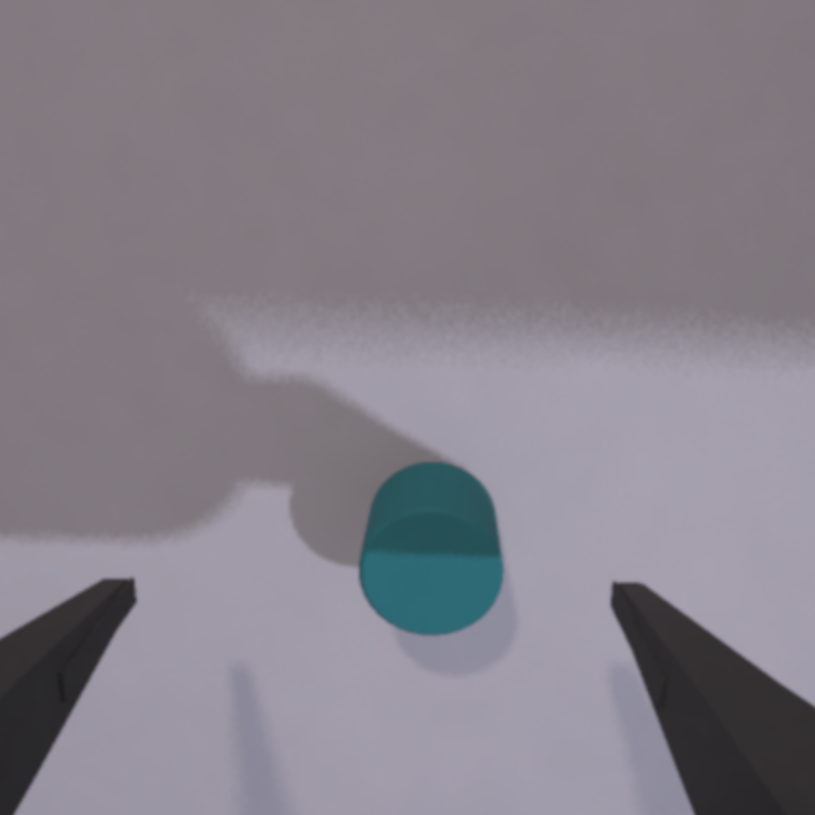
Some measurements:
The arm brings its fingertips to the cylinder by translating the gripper 1 cm right, 0 cm up and 2 cm forward.
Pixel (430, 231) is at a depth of 18 cm.
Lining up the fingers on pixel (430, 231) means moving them 1 cm right and 7 cm up.
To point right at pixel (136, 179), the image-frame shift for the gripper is up.
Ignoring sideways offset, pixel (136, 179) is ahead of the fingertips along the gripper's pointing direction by 5 cm.
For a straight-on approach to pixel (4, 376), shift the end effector 9 cm left and 3 cm up.
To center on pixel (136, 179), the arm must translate left.
